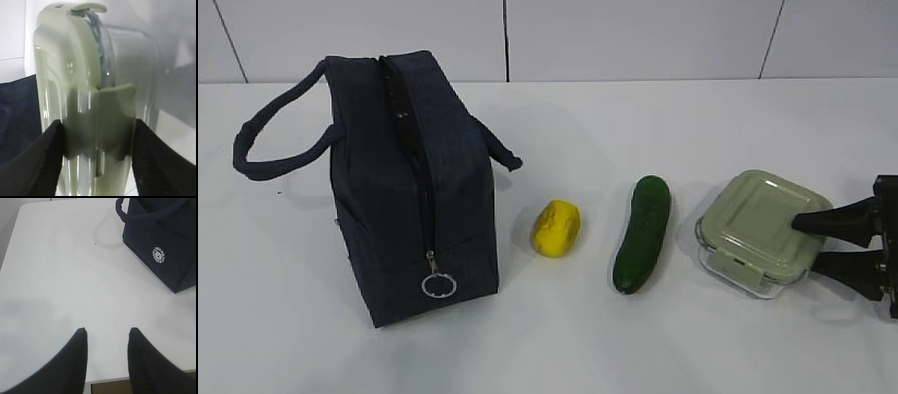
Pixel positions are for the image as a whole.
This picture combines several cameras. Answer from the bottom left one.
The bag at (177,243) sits 34.7 centimeters from the camera.
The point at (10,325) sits 40.2 centimeters from the camera.
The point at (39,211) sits 63.7 centimeters from the camera.
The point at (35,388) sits 6.5 centimeters from the camera.
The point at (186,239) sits 32.9 centimeters from the camera.
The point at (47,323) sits 39.8 centimeters from the camera.
